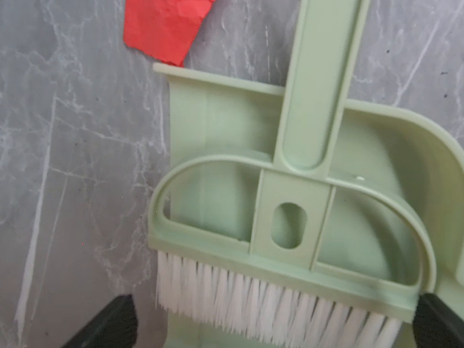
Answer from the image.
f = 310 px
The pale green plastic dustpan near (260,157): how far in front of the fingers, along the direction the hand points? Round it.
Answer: 3 centimetres.
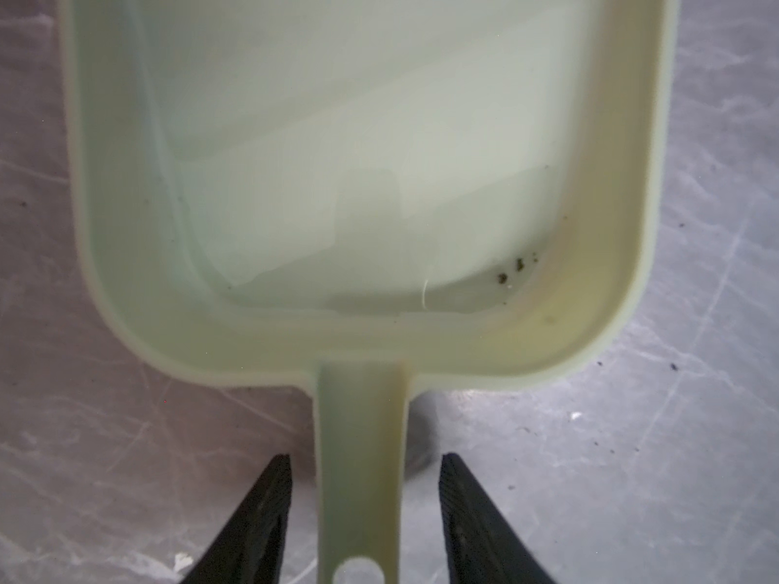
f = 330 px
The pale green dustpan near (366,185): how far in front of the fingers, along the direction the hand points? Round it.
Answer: 3 centimetres.
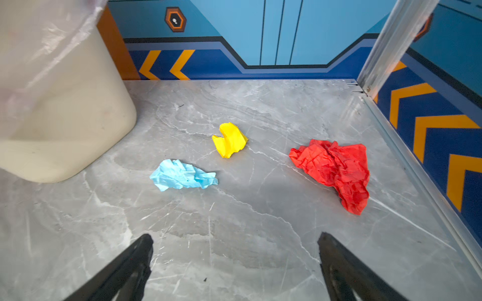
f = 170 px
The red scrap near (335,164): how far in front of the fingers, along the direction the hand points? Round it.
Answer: 13 centimetres.
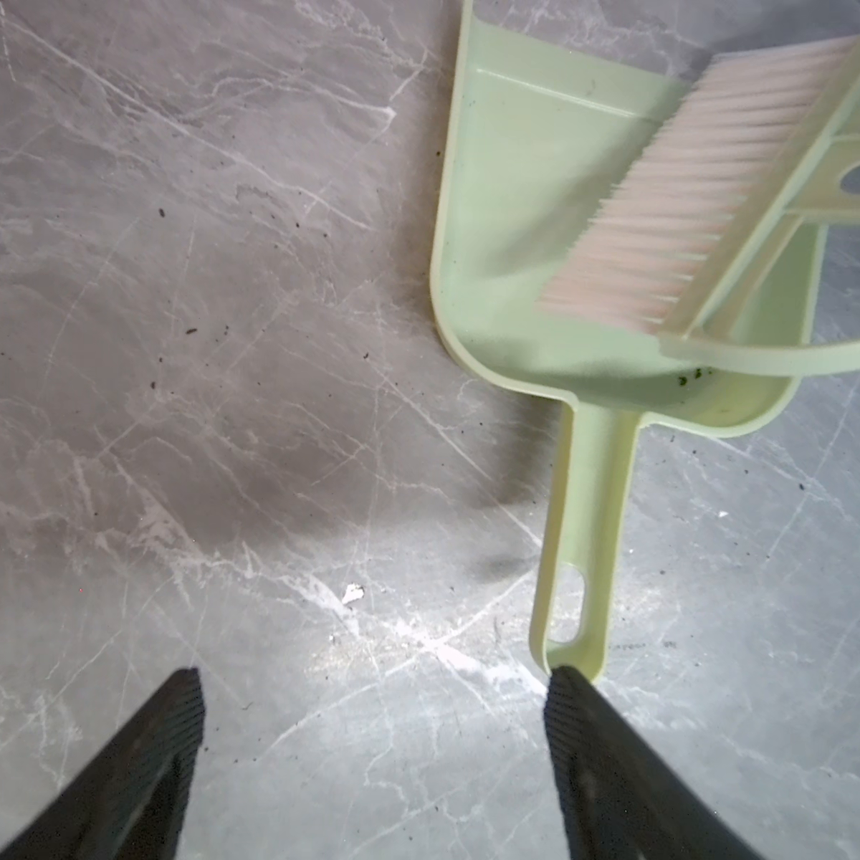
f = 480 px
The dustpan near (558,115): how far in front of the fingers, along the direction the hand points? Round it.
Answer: 13 centimetres.
